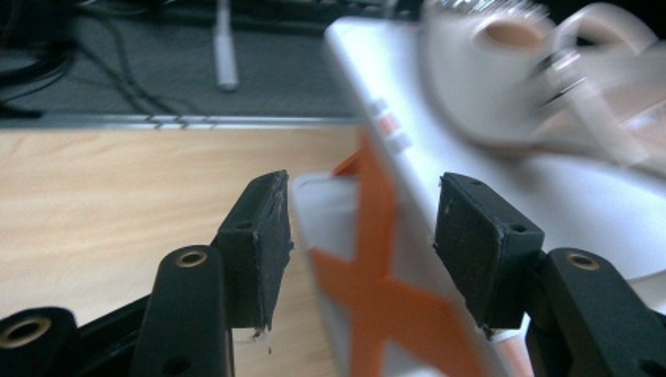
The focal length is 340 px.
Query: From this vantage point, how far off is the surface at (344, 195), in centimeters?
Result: about 34.6 centimeters
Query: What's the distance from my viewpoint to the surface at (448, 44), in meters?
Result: about 0.183 meters
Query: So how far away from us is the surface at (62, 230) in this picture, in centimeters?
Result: about 26.5 centimeters
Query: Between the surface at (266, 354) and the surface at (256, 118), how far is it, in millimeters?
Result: about 1140 millimeters
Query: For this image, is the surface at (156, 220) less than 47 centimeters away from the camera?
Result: yes
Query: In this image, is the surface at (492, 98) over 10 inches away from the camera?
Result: no
